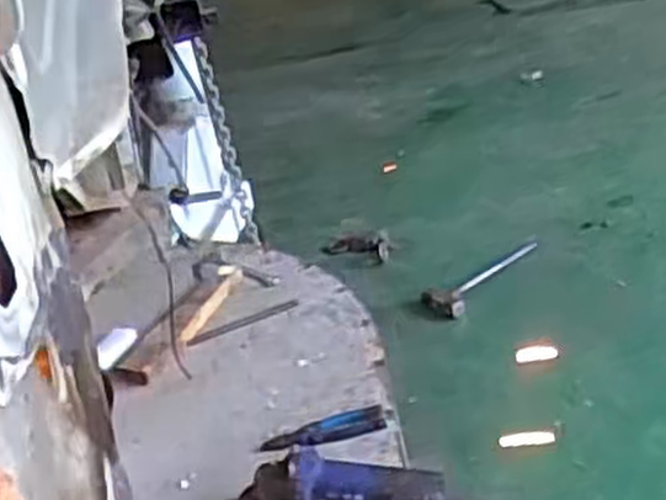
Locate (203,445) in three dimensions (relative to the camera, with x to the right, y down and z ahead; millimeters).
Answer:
(-217, 328, 1646)

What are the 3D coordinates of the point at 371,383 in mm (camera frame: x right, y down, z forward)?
(67, 233, 1690)

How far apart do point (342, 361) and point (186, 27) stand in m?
0.736

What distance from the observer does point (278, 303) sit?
2077mm

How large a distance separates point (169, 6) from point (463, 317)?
1.817 meters

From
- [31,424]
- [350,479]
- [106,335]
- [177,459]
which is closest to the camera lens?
[31,424]

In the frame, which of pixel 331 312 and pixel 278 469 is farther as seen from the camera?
pixel 331 312

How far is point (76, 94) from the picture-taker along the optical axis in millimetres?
503

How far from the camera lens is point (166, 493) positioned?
151.7 centimetres

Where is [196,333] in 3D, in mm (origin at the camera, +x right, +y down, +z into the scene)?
(-282, 172, 2026)

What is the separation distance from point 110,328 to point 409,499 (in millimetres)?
869

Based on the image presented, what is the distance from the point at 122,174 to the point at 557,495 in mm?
1194

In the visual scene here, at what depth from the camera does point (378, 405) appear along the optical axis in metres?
1.639

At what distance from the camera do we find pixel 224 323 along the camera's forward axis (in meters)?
2.080

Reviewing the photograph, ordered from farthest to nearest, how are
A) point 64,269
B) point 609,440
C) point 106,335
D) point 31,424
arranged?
point 609,440, point 106,335, point 64,269, point 31,424

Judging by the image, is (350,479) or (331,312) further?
(331,312)

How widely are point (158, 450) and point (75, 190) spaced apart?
18.91 inches

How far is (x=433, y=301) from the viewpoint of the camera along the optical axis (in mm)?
2964

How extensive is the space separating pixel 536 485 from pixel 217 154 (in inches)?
54.81

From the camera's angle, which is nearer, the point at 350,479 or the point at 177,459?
the point at 350,479

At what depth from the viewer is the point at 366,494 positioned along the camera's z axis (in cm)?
135.9

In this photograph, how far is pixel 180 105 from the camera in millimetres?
2860

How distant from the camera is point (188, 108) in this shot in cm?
287.7
